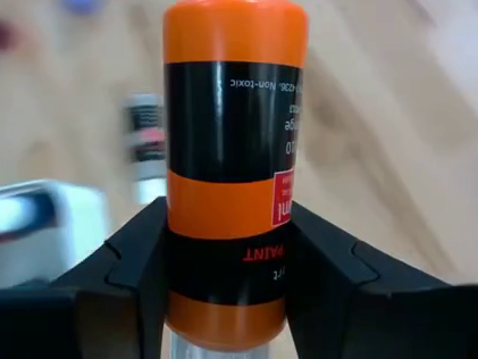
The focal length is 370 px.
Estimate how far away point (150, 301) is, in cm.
7.1
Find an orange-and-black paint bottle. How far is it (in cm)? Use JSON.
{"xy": [235, 35], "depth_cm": 7.3}
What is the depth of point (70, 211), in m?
0.30
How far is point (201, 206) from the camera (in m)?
0.08
